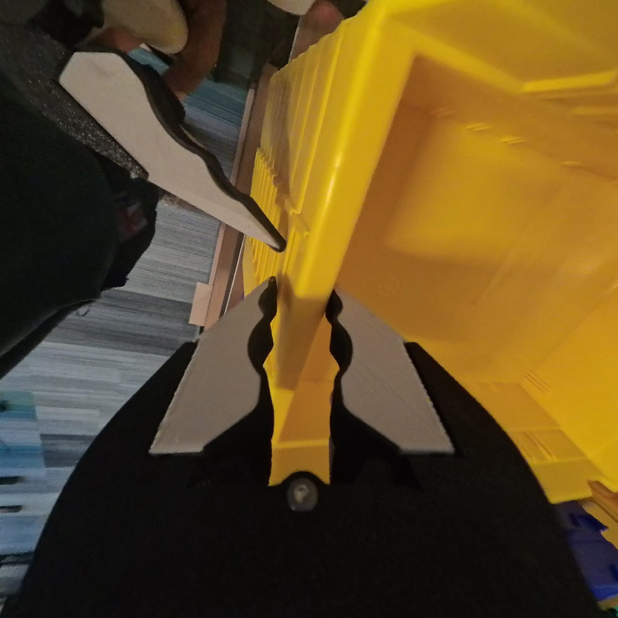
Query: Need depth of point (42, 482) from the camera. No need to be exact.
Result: ~236 centimeters.
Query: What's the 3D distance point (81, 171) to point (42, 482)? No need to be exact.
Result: ~340 centimeters.
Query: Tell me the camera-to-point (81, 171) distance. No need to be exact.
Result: ~22 centimeters.
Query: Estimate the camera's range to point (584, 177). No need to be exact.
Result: ~19 centimeters.
